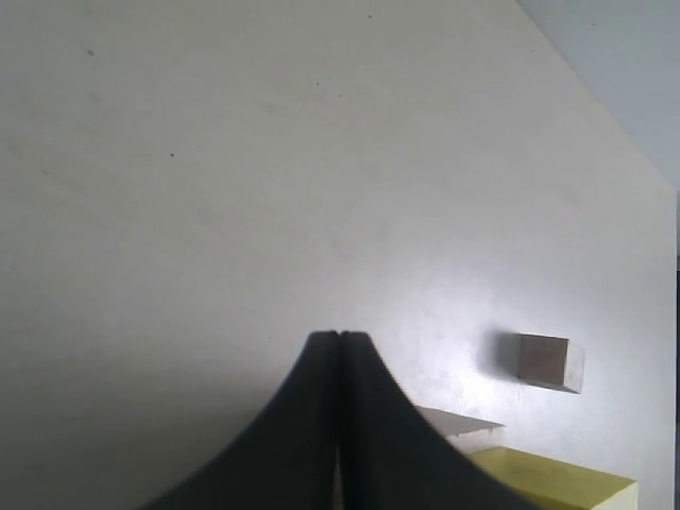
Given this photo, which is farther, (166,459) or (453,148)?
(453,148)

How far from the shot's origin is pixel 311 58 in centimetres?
29.0

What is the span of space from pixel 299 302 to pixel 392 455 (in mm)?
205

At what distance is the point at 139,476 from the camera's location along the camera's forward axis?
0.208 meters

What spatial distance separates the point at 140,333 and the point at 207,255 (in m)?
0.044

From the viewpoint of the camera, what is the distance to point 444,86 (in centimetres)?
39.0

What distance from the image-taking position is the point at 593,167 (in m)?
0.623

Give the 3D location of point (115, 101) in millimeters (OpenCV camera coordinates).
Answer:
(-88, -51, 208)

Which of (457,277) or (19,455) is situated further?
(457,277)

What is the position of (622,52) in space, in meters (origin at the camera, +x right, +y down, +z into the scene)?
(0.284, -0.179, 0.529)

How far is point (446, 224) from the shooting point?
15.09 inches

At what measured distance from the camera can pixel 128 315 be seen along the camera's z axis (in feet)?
0.681

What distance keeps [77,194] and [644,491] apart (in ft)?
2.657

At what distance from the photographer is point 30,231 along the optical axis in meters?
0.184

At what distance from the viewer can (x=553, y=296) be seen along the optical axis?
51.7cm

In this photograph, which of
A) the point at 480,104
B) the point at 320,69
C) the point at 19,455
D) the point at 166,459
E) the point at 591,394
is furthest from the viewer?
the point at 591,394

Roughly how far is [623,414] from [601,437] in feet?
0.263

